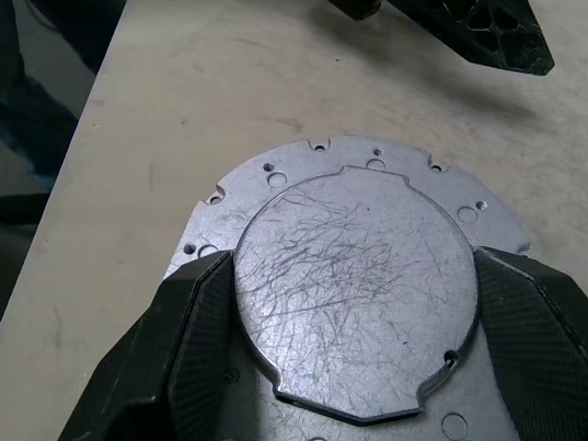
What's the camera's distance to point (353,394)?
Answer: Approximately 8.2 centimeters.
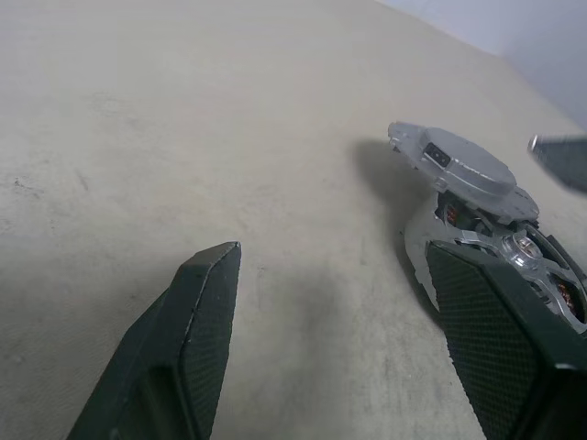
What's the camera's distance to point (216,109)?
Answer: Approximately 17.9 centimeters.
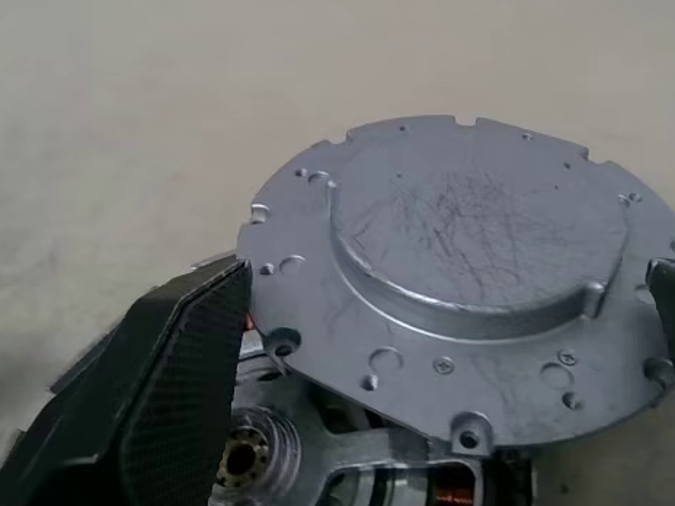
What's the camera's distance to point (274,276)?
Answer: Approximately 10.7 centimeters.
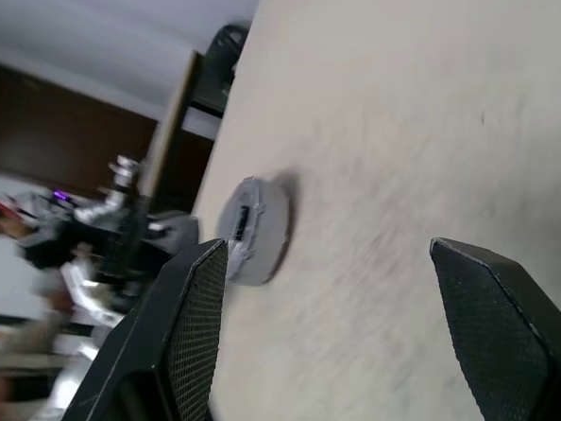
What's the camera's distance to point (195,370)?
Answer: Approximately 6.9 centimeters.
